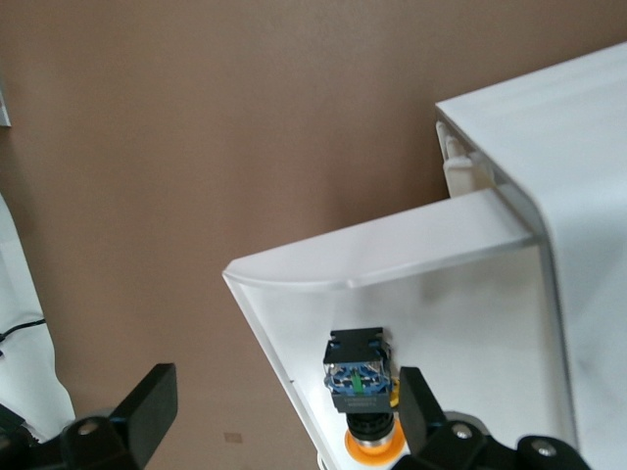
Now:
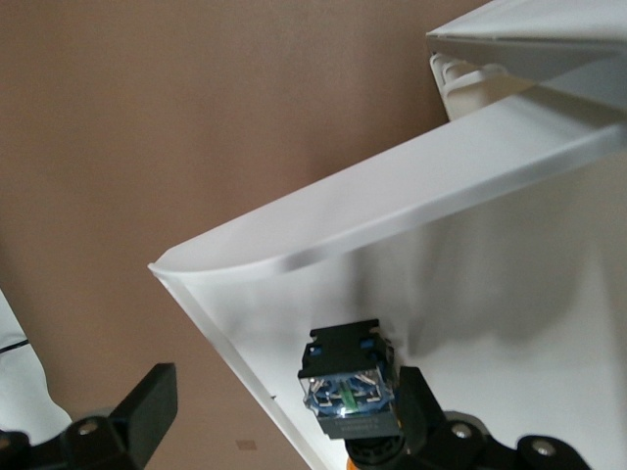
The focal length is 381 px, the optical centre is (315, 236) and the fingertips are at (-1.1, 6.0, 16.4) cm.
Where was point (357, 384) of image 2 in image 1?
[364, 371]
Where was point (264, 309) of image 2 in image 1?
[297, 313]
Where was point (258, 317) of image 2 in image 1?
[290, 319]
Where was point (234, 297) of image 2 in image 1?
[276, 302]
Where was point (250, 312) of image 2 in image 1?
[285, 315]
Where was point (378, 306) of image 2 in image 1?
[383, 318]
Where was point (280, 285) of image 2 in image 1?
[313, 296]
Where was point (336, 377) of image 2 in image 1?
[350, 365]
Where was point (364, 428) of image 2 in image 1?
[365, 405]
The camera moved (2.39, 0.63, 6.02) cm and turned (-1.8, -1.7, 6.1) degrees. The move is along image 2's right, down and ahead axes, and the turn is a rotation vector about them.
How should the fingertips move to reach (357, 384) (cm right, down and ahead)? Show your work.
Match in image 1: (364, 371)
Lens distortion: small
With the camera's turn undone = (364, 371) rotated by (1.8, 1.7, -6.1) degrees = (388, 352)
Disparity in y = 352 − 384 = -32 px
Pixels from centre = 352 − 236 = 116 px
Depth = (focal length × move down − pixels from centre × move ahead) ÷ disparity = (381 × 0.63 − 116 × 6.02) ÷ (-32) = (240.03 − 698.32) ÷ (-32) = -458.29 ÷ (-32) = 14.3 cm
Right of the camera = (x − centre x) × depth ÷ focal length = (357 − 315) × 14.3 ÷ 381 = 1.6 cm
Down from the camera = (y − centre y) × depth ÷ focal length = (384 − 236) × 14.3 ÷ 381 = 5.6 cm
Offset = (right, down, depth) − fingertips = (1.6, 5.6, 14.3) − (-1.1, 6.0, 16.4) = (2.7, -0.4, -2.1) cm
Between the fingers? maybe
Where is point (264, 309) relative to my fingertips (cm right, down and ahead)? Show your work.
Match in image 1: (297, 313)
Lens distortion: small
With the camera's turn undone = (297, 313) rotated by (1.8, 1.7, -6.1) degrees = (316, 301)
Disparity in x = 316 − 264 = 52 px
Pixels from centre = 316 − 315 = 1 px
Depth = (focal length × move right − pixels from centre × move ahead) ÷ disparity = (381 × 2.39 − 1 × 6.02) ÷ 52 = (910.59 − 6.02) ÷ 52 = 904.57 ÷ 52 = 17.4 cm
Right of the camera = (x − centre x) × depth ÷ focal length = (264 − 315) × 17.4 ÷ 381 = -2.3 cm
Down from the camera = (y − centre y) × depth ÷ focal length = (309 − 236) × 17.4 ÷ 381 = 3.3 cm
Offset = (right, down, depth) − fingertips = (-2.3, 3.3, 17.4) − (-1.1, 6.0, 16.4) = (-1.2, -2.7, 1.0) cm
Between the fingers? no
